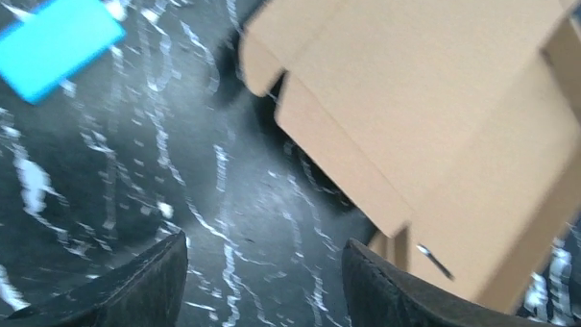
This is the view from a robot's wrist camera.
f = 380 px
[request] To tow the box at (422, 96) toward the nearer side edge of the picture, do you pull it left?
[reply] No
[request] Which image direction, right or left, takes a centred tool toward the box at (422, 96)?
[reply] Right
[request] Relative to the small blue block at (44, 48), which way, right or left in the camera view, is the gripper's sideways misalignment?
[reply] Right
